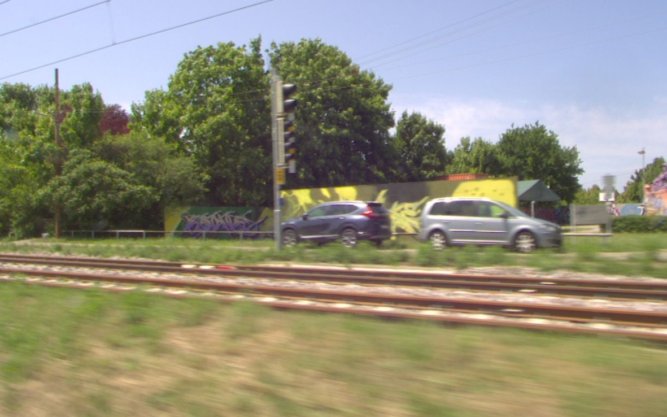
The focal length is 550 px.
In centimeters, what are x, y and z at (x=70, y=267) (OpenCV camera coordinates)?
(-650, 141, 1398)

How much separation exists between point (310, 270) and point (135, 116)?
1228 inches

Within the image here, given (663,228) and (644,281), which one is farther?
(663,228)

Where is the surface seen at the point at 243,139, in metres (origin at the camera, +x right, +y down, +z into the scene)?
(-6.70, -4.94, 41.75)

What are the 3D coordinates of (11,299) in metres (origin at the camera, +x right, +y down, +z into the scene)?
(-3.55, 0.97, 6.26)

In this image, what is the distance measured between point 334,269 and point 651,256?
6037 mm

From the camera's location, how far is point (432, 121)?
2068 inches

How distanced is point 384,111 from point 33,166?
2548 centimetres

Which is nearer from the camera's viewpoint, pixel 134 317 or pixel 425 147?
pixel 134 317

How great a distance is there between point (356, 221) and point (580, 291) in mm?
11954

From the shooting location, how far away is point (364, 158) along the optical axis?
43.0m

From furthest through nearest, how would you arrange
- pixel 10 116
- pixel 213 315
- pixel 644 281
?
pixel 10 116 → pixel 644 281 → pixel 213 315

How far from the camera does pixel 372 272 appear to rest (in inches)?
435

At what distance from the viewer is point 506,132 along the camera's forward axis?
72.1m

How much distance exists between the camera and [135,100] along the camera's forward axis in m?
39.3

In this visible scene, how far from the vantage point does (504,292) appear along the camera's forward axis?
8.06 meters

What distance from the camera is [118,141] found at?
115ft

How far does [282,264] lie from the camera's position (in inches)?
518

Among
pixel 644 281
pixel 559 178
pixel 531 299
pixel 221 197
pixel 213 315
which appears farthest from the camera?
pixel 559 178

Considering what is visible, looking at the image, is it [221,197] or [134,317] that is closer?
[134,317]

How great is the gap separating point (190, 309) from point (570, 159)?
241 ft

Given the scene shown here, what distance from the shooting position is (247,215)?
40181 millimetres

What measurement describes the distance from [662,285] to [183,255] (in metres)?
11.6
